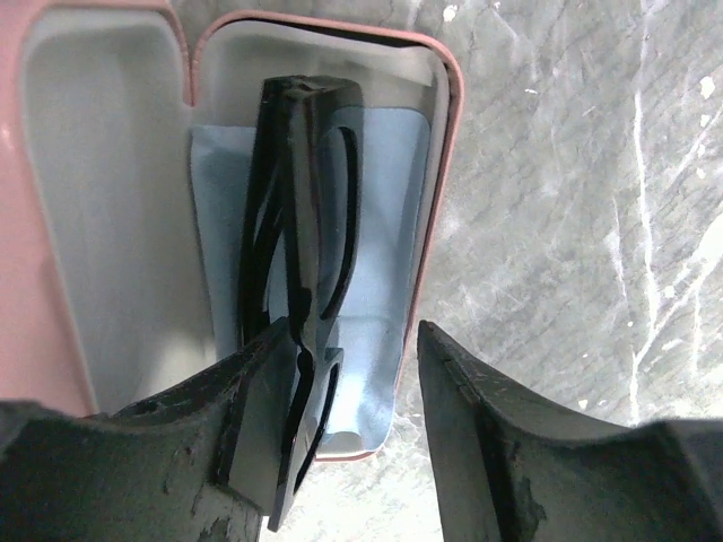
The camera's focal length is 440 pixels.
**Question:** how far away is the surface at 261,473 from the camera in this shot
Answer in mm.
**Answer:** About 102mm.

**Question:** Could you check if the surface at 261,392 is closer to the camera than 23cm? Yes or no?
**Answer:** Yes

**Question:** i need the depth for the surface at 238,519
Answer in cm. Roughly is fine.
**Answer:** Close to 8cm.

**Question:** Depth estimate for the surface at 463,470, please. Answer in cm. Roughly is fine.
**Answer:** The camera is 8cm from the surface at 463,470.

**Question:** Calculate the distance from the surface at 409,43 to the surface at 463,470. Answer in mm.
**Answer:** I get 109mm.

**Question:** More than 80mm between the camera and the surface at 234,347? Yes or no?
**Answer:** Yes

